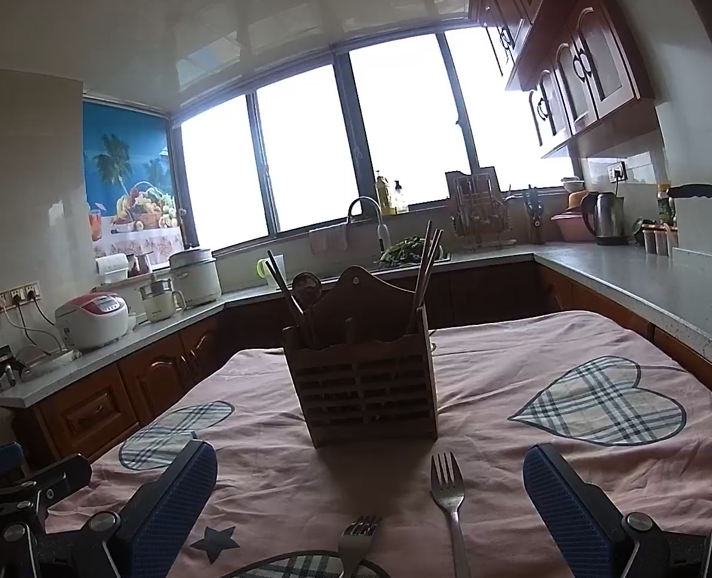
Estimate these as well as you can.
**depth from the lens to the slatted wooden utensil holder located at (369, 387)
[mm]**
364 mm.

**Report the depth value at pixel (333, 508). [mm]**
273 mm.

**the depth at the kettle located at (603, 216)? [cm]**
126.4 cm.

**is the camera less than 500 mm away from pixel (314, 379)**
Yes.

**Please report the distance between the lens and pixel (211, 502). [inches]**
11.7 in.

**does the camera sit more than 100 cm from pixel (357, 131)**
Yes.

